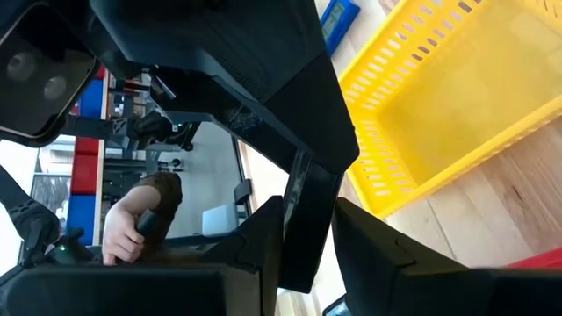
Along the camera's viewing axis, pixel column 446, row 248 is 207 mm out.
Along the camera's viewing axis, pixel column 316, row 90 is 87 mm out.
Along the camera's viewing axis, pixel column 486, row 177 is 188 mm out.
Along the camera's viewing axis, pixel column 457, row 303 is 42 mm out.
Along the camera's viewing axis, pixel column 429, row 142 is 220 mm out.
